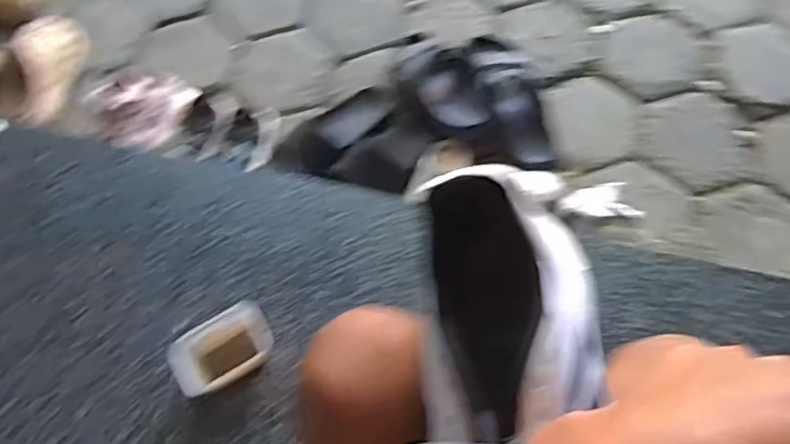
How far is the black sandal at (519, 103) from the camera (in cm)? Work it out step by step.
Edges: (492, 36), (543, 170)
Real size: about 25.7 cm
Apparent size = sqrt((543 - 492)^2 + (170 - 36)^2) = 143 px
Focal length: about 640 px
Depth = focal length * real size / apparent size = 640 * 25.7 / 143 = 115.0 cm
